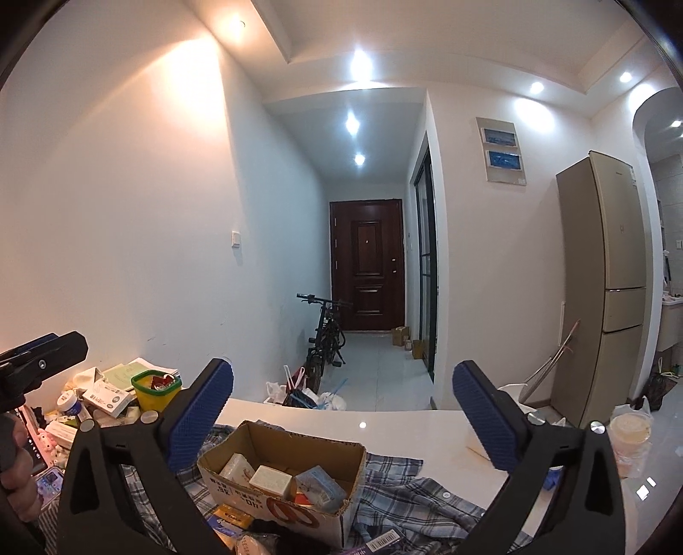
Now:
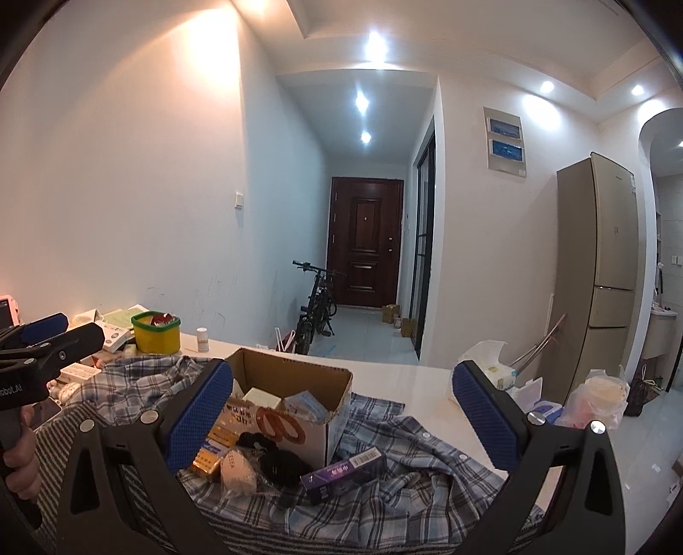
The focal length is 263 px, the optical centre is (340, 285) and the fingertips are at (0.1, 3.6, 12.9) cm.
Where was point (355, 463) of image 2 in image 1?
[372, 548]
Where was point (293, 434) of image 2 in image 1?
[307, 521]
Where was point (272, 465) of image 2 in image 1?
[287, 552]
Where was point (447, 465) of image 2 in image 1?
[468, 532]
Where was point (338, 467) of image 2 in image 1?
[355, 551]
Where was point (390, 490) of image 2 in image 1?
out of view
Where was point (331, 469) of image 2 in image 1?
[348, 552]
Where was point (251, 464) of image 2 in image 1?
[266, 549]
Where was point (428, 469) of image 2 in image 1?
[449, 539]
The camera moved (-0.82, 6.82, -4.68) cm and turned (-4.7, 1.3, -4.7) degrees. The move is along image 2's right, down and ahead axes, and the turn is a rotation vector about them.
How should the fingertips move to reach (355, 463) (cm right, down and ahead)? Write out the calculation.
Same point in image 1: (372, 548)
Lens distortion: too large to triangulate
Depth ≈ 23.7 cm
Right of the camera ≈ 1.6 cm
Down from the camera ≈ 19.4 cm
From the fingertips = (right, down, depth) − fingertips = (1.6, 19.4, 23.7) − (0.1, 3.6, 12.9) = (1.5, 15.8, 10.8) cm
Between the fingers? no
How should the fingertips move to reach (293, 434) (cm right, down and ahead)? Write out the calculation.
Same point in image 1: (307, 521)
Lens distortion: too large to triangulate
Depth ≈ 27.2 cm
Right of the camera ≈ -5.5 cm
Down from the camera ≈ 17.7 cm
From the fingertips = (right, down, depth) − fingertips = (-5.5, 17.7, 27.2) − (0.1, 3.6, 12.9) = (-5.6, 14.1, 14.3) cm
Between the fingers? no
